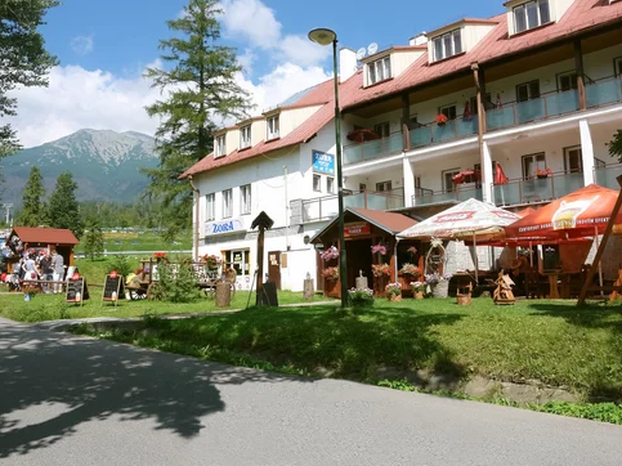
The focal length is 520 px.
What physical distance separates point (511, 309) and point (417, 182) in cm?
1545

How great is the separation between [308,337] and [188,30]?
32.7 m

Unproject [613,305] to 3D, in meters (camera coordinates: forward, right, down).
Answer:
(10.27, 6.07, 1.46)

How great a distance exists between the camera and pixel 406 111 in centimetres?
2418

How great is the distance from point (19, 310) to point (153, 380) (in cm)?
1071

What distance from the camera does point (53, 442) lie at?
4.40m

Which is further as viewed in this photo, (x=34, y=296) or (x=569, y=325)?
(x=34, y=296)

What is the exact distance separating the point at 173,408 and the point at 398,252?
16.4 metres

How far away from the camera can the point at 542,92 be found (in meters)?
21.4

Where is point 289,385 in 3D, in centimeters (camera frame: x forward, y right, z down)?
(653, -27, 190)

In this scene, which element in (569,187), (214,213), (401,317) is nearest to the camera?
(401,317)

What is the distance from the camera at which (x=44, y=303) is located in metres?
17.7

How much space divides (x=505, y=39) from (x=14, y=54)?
77.2 feet

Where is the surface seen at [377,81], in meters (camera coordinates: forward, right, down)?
(27.35, 3.55, -8.01)

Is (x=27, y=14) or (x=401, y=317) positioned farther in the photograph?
(x=27, y=14)

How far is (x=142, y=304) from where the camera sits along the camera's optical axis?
17.9 m

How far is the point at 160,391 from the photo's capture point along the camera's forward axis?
607 centimetres

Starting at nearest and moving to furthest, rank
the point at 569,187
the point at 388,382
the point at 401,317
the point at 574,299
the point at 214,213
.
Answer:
the point at 388,382
the point at 401,317
the point at 574,299
the point at 569,187
the point at 214,213

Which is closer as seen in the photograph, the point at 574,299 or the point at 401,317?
the point at 401,317

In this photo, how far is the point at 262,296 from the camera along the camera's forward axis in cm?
1440

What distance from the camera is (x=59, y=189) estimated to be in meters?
71.3

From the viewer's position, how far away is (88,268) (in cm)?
4133

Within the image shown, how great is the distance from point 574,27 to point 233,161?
61.1ft
